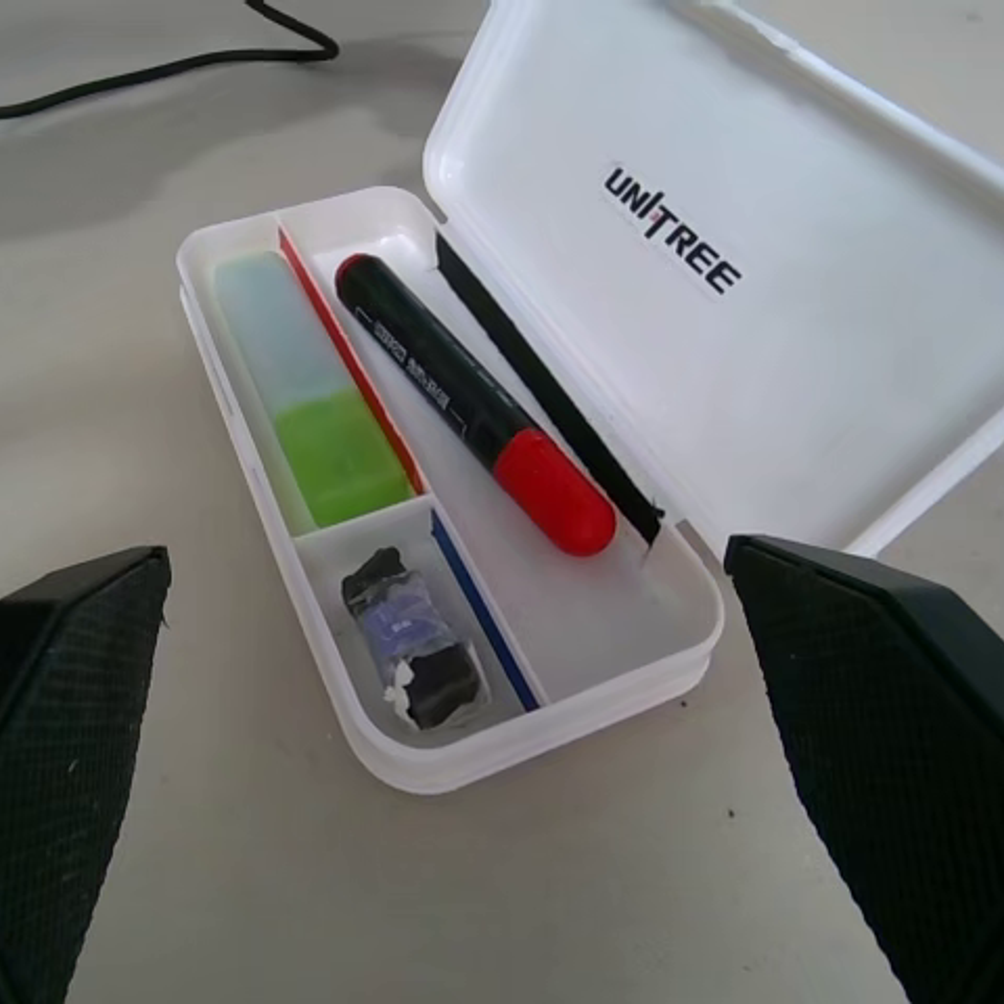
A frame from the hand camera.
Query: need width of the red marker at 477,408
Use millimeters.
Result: 17 mm
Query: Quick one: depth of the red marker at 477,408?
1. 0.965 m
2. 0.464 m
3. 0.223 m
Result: 3. 0.223 m
